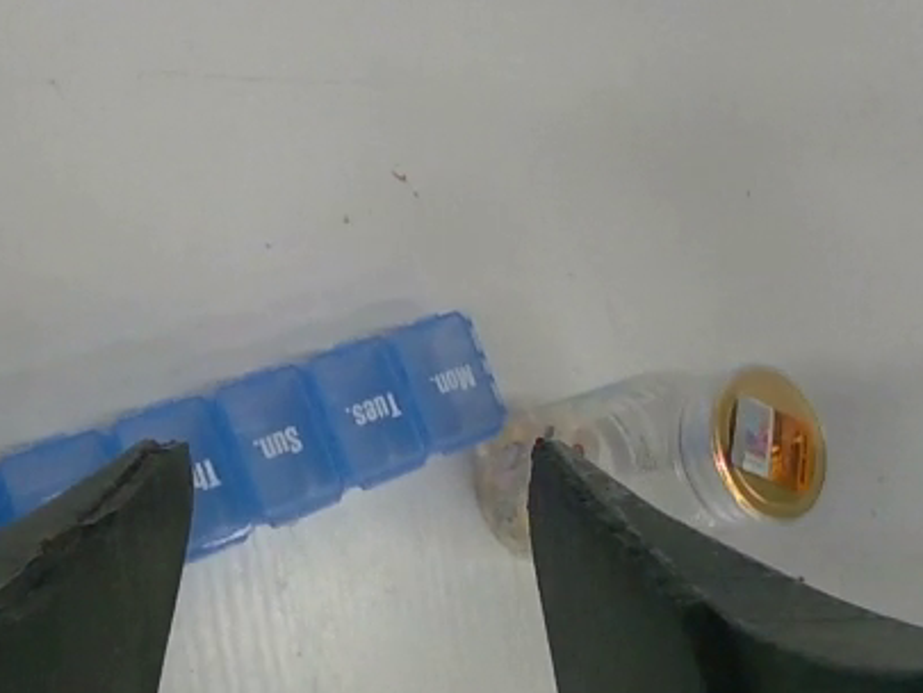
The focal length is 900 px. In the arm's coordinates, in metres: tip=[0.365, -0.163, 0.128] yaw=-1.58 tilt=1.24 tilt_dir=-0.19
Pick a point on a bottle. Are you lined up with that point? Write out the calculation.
Bottle: pixel (721, 447)
Spot straight below the gripper: (201, 522)
Gap right in the picture ≈ 0.102 m
Gap up in the picture ≈ 0.015 m
Picture right, in the arm's axes = (cos(yaw), sin(yaw)) = (cos(-1.58), sin(-1.58)) = (-0.009, -1.000)
Picture up, in the arm's axes = (-sin(yaw), cos(yaw)) = (1.000, -0.009)
Move = gap right × picture right + gap up × picture up = 0.102 × (-0.009, -1.000) + 0.015 × (1.000, -0.009) = (0.014, -0.102) m
Goal = tip + move = (0.365, -0.163) + (0.014, -0.102) = (0.379, -0.265) m
Length of the move = √(0.014² + (-0.102)²) = 0.103 m
Lined up (within 0.02 m)? 0.103 ≥ 0.02, so no
